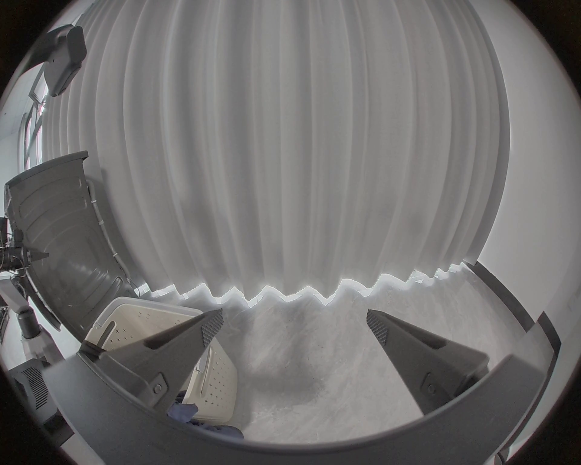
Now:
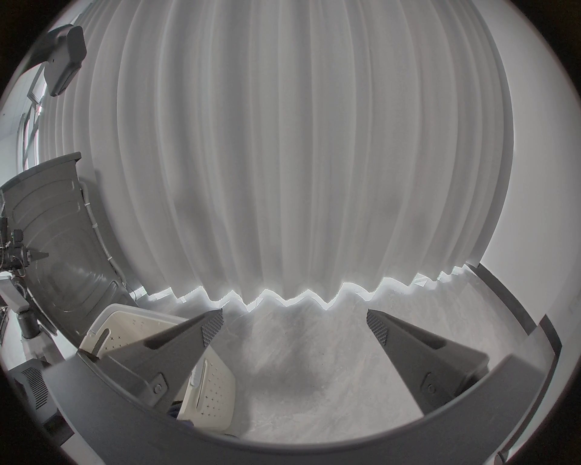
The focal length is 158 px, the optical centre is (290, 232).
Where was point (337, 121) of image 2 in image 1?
[334, 124]
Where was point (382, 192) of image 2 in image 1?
[378, 191]
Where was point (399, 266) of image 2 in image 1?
[396, 263]
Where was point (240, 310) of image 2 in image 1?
[242, 305]
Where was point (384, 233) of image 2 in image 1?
[380, 230]
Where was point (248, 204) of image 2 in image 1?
[251, 202]
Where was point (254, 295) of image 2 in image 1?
[255, 291]
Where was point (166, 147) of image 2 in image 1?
[173, 148]
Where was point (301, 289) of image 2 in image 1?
[301, 286]
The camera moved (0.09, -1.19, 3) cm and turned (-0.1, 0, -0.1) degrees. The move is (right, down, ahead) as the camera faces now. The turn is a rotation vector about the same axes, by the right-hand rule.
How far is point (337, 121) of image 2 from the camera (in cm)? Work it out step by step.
Same point in image 1: (334, 124)
Lens distortion: too large to triangulate
Estimated depth ≈ 40.2 cm
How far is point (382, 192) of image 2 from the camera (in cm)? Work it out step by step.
Same point in image 1: (378, 191)
Lens distortion: too large to triangulate
Estimated depth ≈ 53.8 cm
